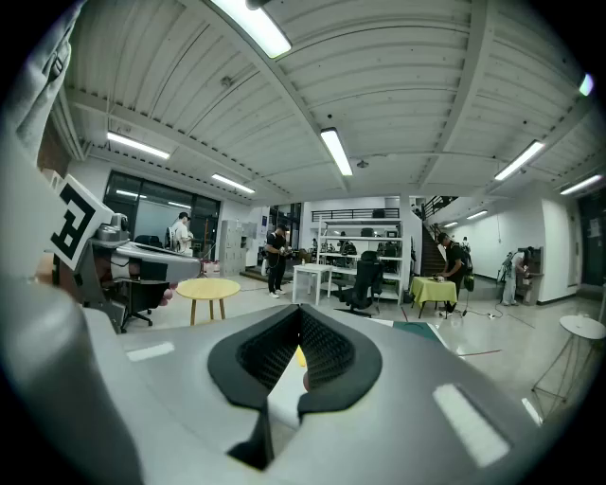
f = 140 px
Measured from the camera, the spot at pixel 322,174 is 3.284 m away.
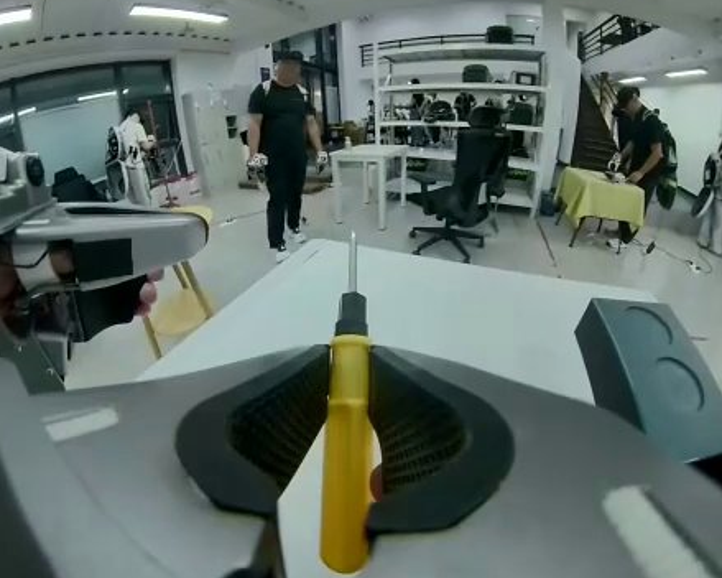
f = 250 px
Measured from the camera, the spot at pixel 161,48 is 2.074 m away.
